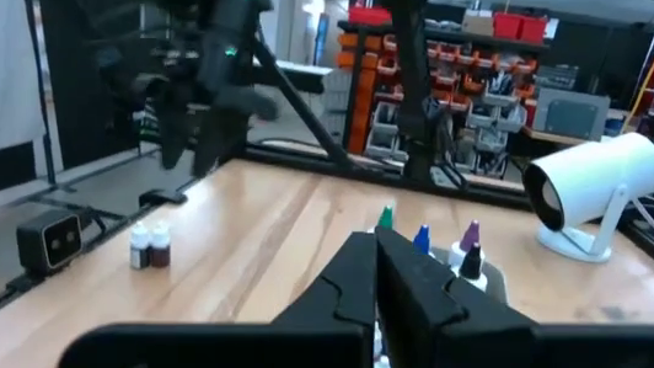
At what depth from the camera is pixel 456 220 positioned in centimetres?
63.9

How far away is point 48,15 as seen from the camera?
223.4 centimetres

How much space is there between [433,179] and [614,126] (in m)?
2.255

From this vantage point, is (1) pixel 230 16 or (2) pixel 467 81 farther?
(2) pixel 467 81

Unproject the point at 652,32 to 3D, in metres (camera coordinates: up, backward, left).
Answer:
(1.582, -4.016, -3.403)

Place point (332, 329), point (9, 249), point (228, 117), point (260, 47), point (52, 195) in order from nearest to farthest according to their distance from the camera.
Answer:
point (332, 329), point (228, 117), point (260, 47), point (9, 249), point (52, 195)

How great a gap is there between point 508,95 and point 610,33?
3.019m

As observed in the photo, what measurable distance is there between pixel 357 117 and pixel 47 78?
1.860m

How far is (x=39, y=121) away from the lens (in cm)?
234.6

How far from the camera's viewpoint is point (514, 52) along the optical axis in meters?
2.086

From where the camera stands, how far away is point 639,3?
4.015 meters

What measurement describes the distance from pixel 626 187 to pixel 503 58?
5.919 feet

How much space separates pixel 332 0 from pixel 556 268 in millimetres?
4422

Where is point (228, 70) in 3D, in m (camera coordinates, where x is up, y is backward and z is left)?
(0.113, -0.395, 0.098)

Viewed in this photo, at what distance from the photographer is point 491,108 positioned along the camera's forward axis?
7.081ft

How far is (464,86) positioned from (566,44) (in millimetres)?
2892

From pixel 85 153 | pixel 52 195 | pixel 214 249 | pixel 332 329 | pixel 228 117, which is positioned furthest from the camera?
pixel 85 153

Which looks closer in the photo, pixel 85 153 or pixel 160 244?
pixel 160 244

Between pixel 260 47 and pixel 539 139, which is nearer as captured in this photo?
pixel 260 47

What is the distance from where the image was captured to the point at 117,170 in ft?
9.394

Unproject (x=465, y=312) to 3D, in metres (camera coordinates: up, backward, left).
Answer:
(-0.020, -0.062, -0.021)

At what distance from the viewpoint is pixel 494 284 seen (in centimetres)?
31.6

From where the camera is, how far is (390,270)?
0.277ft
